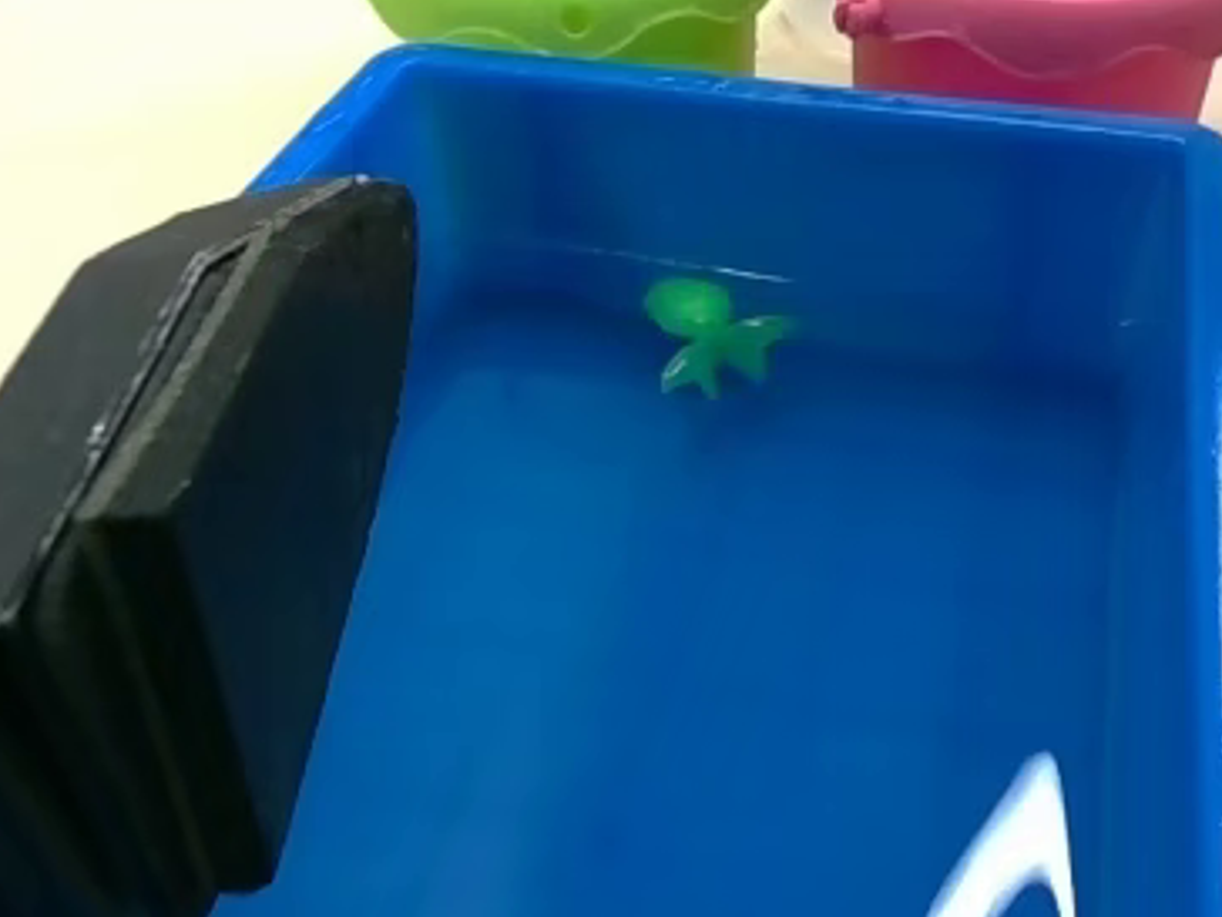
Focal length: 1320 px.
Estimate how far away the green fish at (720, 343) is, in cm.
31.3
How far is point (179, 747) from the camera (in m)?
0.063
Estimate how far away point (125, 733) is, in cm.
6.1
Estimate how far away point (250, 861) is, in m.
0.070
